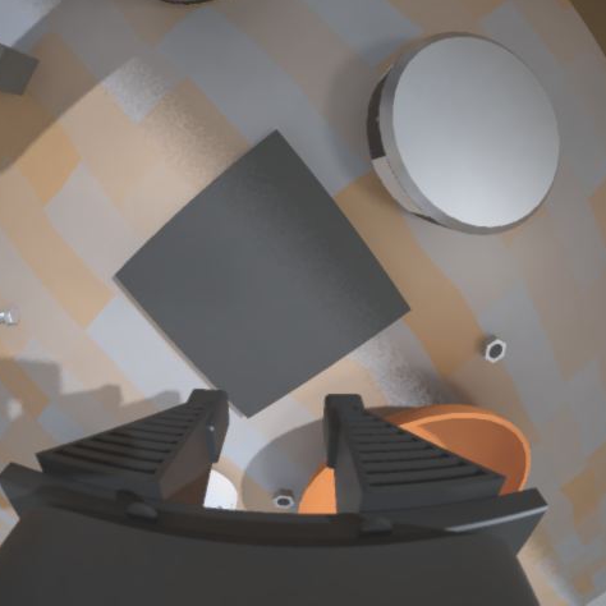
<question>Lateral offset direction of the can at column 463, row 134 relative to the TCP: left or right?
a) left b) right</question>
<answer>b</answer>
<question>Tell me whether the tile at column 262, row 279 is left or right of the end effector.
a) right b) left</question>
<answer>b</answer>
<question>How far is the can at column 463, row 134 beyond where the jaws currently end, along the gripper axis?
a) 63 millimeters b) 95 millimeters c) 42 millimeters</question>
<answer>c</answer>
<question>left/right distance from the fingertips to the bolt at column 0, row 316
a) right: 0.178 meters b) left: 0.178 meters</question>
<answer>b</answer>
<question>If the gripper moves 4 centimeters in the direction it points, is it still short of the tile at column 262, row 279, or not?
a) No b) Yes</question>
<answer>b</answer>
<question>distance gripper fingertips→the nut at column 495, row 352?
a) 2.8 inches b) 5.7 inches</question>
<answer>b</answer>
